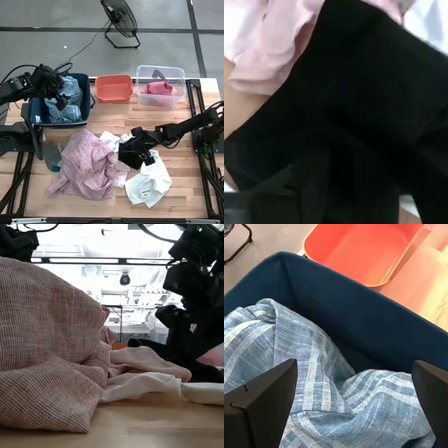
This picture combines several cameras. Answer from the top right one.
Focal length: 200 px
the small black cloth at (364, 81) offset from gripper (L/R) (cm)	0.4 left
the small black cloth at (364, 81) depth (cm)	9.6
